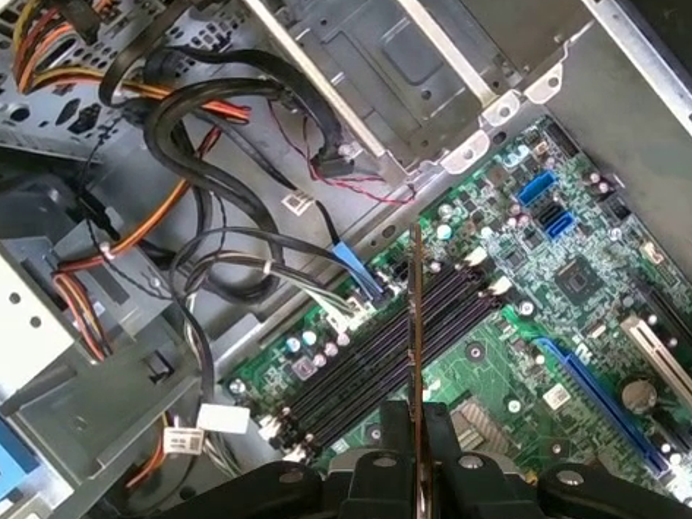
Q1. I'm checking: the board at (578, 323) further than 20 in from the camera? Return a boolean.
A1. false

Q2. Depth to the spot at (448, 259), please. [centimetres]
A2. 32.6 cm

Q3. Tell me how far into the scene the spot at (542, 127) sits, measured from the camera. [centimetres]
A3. 31.7 cm

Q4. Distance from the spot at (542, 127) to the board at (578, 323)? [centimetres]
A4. 11.4 cm

